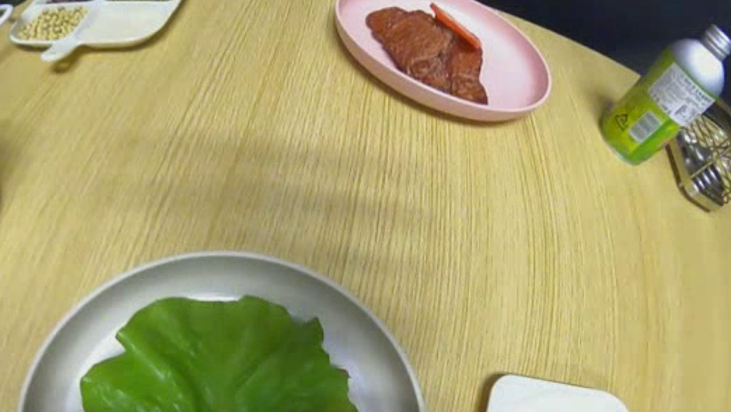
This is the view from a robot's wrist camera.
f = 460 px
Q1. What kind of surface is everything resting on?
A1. A light wood-grain table

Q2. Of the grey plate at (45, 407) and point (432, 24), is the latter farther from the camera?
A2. Yes

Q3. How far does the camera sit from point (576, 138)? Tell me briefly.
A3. The camera is 41.7cm from point (576, 138).

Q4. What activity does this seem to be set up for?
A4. Preparing or serving food, it seems

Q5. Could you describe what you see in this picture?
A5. A green leaf that looks like lettuce sits on a pale grey plate in the foreground, and a pink plate behind it holds reddish-brown pieces that look like meat with an orange strip on top. A green and silver bottle stands on the right next to a metal wire holder. A white divided dish with small pale beans or nuts is at the top left, and part of a white object shows at the bottom edge.

